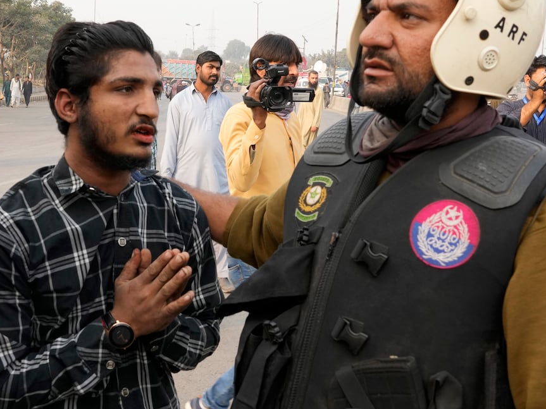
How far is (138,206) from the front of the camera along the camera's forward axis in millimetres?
2061

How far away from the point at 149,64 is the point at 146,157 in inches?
10.4

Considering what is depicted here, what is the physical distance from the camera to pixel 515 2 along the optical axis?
1718 mm

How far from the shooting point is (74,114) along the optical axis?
2.08 m

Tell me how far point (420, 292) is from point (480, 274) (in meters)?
0.12

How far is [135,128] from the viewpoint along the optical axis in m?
2.02

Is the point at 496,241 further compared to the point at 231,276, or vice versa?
the point at 231,276

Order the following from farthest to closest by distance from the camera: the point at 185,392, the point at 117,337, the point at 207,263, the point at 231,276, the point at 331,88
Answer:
the point at 331,88 > the point at 231,276 > the point at 185,392 > the point at 207,263 > the point at 117,337

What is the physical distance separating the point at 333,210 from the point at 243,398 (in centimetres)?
46

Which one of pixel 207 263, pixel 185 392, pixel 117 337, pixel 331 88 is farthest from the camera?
pixel 331 88

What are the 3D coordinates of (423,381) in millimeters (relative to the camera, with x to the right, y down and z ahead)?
(296, 348, 1535)

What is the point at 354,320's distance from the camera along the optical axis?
160cm

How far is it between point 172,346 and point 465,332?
0.80 metres

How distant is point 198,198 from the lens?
236cm

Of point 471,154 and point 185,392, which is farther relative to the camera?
point 185,392

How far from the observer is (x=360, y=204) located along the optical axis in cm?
172

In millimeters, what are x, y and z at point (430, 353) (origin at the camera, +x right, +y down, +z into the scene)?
(310, 293, 1536)

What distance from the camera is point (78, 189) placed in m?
1.96

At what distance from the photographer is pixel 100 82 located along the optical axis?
203 centimetres

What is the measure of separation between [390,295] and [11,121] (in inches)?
1135

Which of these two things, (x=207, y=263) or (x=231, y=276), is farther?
(x=231, y=276)

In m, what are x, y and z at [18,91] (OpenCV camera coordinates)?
(-12.79, -5.70, 39.97)

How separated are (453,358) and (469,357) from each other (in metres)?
0.03
